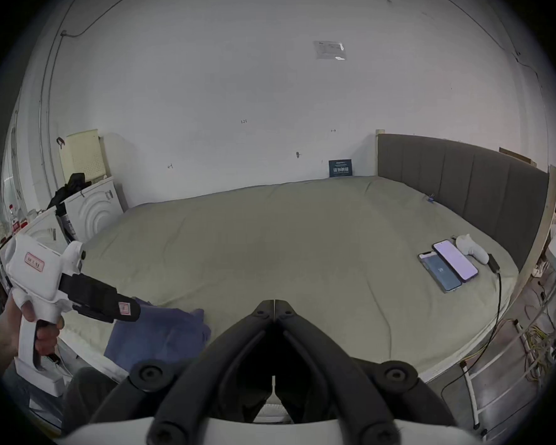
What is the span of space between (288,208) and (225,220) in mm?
269

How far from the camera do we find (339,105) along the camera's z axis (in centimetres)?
101.8

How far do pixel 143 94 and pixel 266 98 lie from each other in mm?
1001

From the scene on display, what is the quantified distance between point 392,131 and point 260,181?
1.102 metres

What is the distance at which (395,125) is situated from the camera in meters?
1.053

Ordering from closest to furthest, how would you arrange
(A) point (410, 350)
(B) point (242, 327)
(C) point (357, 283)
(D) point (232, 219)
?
(B) point (242, 327)
(A) point (410, 350)
(C) point (357, 283)
(D) point (232, 219)

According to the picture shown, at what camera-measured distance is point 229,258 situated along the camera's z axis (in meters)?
0.483

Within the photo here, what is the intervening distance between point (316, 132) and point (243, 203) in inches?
28.12

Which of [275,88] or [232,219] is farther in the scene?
[275,88]

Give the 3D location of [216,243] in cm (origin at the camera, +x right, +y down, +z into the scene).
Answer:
(-20.0, 6.8, 56.3)

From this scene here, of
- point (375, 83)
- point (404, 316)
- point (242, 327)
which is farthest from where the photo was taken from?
point (375, 83)

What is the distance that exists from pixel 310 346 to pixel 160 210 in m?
1.215

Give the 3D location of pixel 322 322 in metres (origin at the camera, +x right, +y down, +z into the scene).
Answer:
(0.081, 0.180, 0.285)

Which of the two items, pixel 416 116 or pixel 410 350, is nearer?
pixel 410 350

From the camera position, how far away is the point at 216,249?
1.733 feet

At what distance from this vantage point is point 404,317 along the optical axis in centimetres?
25.0

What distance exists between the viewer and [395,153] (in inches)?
33.78

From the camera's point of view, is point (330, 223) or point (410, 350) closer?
point (410, 350)

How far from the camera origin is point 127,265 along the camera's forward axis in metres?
0.481

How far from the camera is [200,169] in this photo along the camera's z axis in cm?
119.4

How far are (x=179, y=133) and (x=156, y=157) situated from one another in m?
0.285

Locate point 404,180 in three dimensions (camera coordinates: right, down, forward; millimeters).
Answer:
(690, -229, 803)

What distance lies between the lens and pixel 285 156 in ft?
3.867
